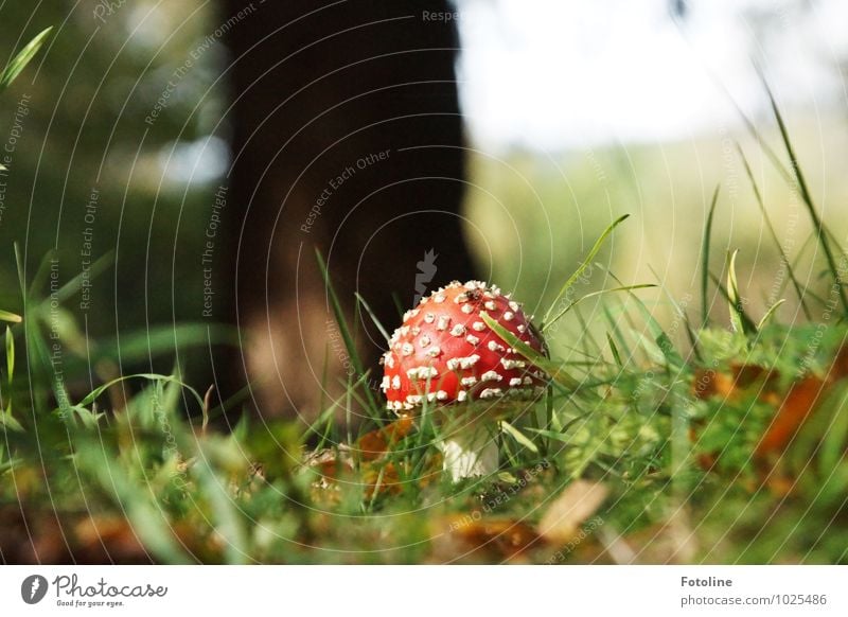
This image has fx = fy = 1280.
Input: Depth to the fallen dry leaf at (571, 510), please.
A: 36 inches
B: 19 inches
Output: B: 19 inches
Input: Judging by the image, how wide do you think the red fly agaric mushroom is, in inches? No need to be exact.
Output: 3 inches
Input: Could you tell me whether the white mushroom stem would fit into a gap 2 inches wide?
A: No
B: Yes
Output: B: Yes
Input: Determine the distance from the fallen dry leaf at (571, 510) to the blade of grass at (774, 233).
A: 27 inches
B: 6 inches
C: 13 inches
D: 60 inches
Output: B: 6 inches
